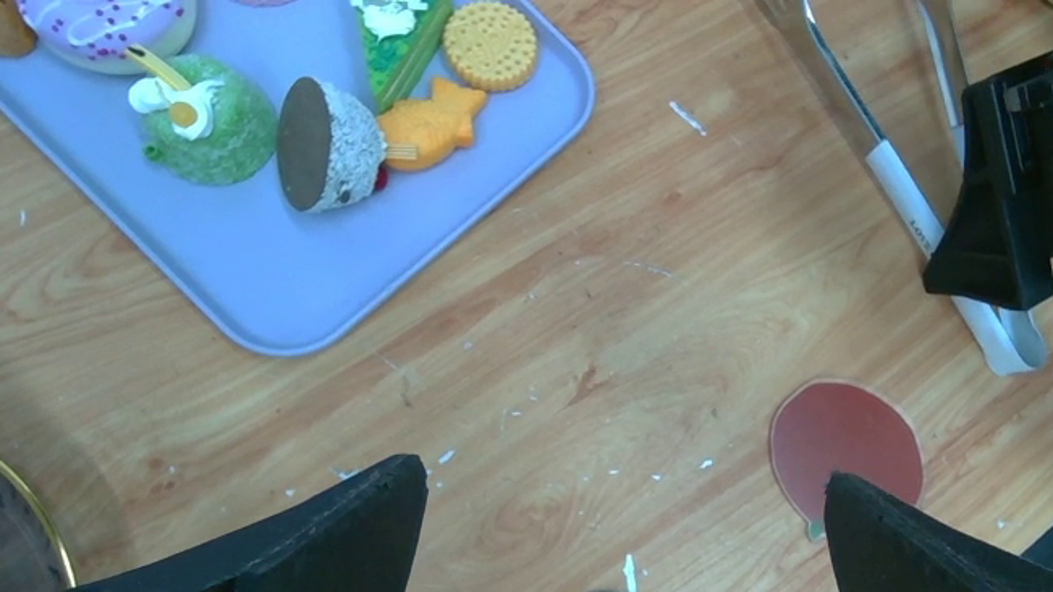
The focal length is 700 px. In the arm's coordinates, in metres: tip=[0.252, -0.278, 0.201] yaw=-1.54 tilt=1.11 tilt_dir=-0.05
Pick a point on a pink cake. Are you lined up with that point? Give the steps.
Pink cake: at (68, 36)
Spot straight below the gripper: (565, 524)
Offset right in the picture ≈ -0.226 m
Offset up in the picture ≈ 0.199 m
Picture right, in the arm's axes = (cos(yaw), sin(yaw)) = (cos(-1.54), sin(-1.54)) = (0.031, -1.000)
Picture up, in the arm's axes = (-sin(yaw), cos(yaw)) = (1.000, 0.031)
Move = offset right · picture right + offset up · picture up = -0.226 · (0.031, -1.000) + 0.199 · (1.000, 0.031) = (0.192, 0.232) m
New position = tip + move = (0.252, -0.278) + (0.192, 0.232) = (0.444, -0.046) m
Distance to move = √(0.192² + 0.232²) = 0.301 m
Lined up (within 0.02 m)? 0.301 ≥ 0.02, so no
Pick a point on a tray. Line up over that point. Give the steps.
Tray: at (288, 274)
Spot straight below the gripper: (565, 524)
Offset right in the picture ≈ -0.135 m
Offset up in the picture ≈ 0.111 m
Picture right, in the arm's axes = (cos(yaw), sin(yaw)) = (cos(-1.54), sin(-1.54)) = (0.031, -1.000)
Picture up, in the arm's axes = (-sin(yaw), cos(yaw)) = (1.000, 0.031)
Move = offset right · picture right + offset up · picture up = -0.135 · (0.031, -1.000) + 0.111 · (1.000, 0.031) = (0.107, 0.138) m
New position = tip + move = (0.252, -0.278) + (0.107, 0.138) = (0.359, -0.140) m
Distance to move = √(0.107² + 0.138²) = 0.175 m
Already lined up (within 0.02 m)? 0.175 ≥ 0.02, so no
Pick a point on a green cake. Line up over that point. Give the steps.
Green cake: at (217, 149)
Spot straight below the gripper: (565, 524)
Offset right in the picture ≈ -0.165 m
Offset up in the picture ≈ 0.159 m
Picture right, in the arm's axes = (cos(yaw), sin(yaw)) = (cos(-1.54), sin(-1.54)) = (0.031, -1.000)
Picture up, in the arm's axes = (-sin(yaw), cos(yaw)) = (1.000, 0.031)
Move = offset right · picture right + offset up · picture up = -0.165 · (0.031, -1.000) + 0.159 · (1.000, 0.031) = (0.154, 0.170) m
New position = tip + move = (0.252, -0.278) + (0.154, 0.170) = (0.406, -0.108) m
Distance to move = √(0.154² + 0.170²) = 0.229 m
Already lined up (within 0.02 m)? 0.229 ≥ 0.02, so no
